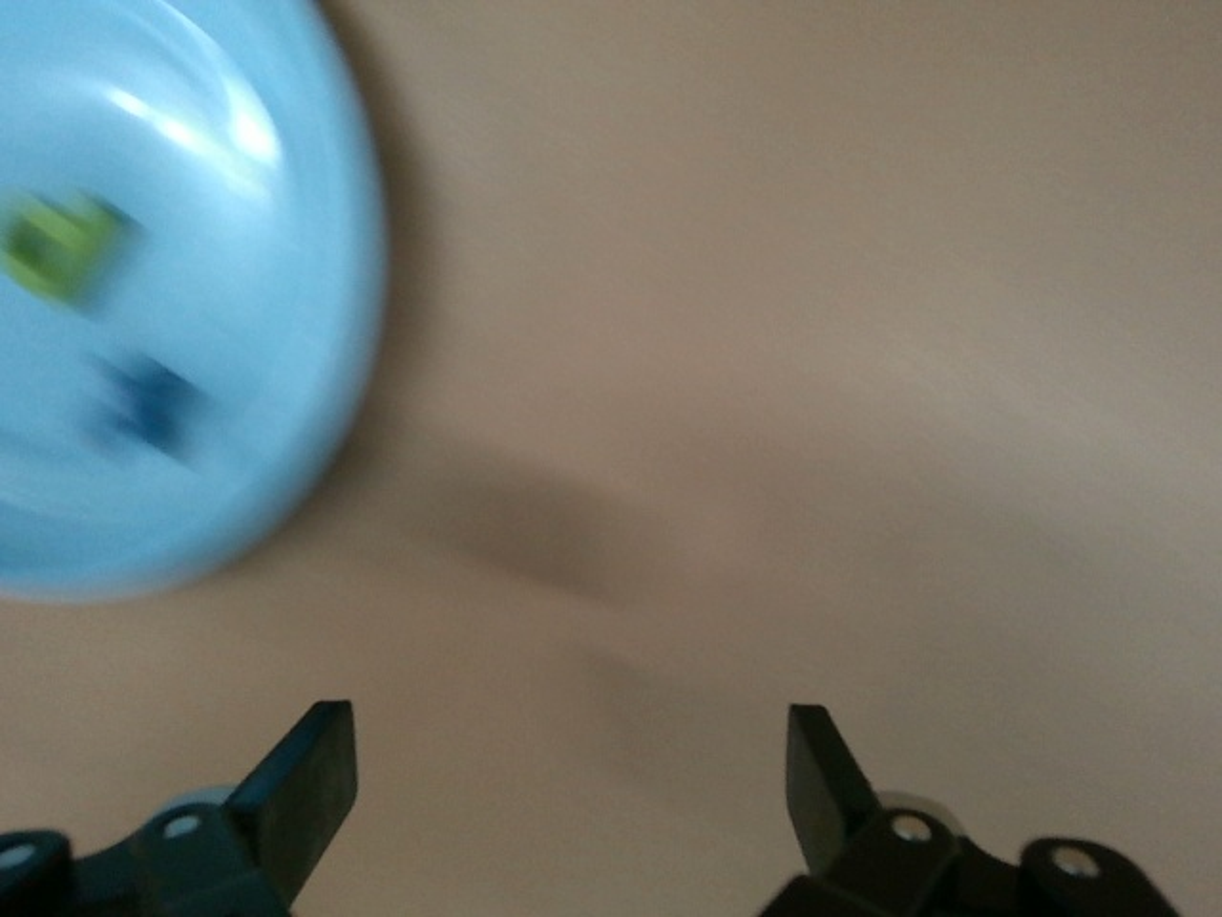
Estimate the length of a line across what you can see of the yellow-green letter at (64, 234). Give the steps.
Physical size ≈ 3.1 cm
Edges: (34, 294), (84, 195)
Size in the image = √((84 - 34)² + (294 - 195)²) = 111 px
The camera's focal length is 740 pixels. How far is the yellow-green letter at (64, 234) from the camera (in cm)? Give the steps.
Distance = focal length × physical size / size in the image = 740 × 3.1 / 111 = 20.7 cm
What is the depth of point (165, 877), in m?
0.092
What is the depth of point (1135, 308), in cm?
20.4
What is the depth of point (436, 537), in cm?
22.5
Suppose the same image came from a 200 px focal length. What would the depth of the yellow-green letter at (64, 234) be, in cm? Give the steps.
Distance = focal length × physical size / size in the image = 200 × 3.1 / 111 = 5.6 cm
